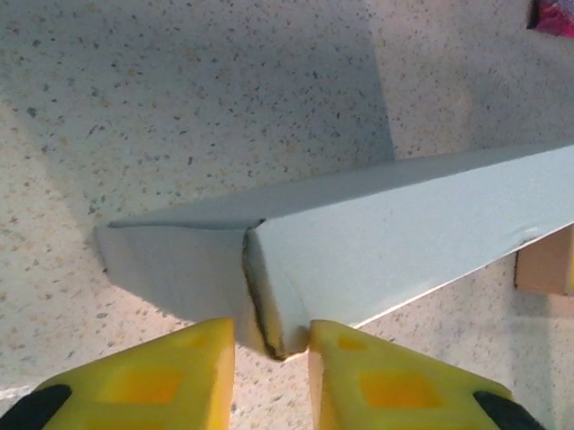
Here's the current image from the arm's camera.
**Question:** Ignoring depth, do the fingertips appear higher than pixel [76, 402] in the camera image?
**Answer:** yes

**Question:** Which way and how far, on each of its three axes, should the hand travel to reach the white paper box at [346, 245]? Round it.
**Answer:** right: 1 in / up: 0 in / forward: 1 in

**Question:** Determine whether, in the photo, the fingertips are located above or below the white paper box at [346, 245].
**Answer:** below

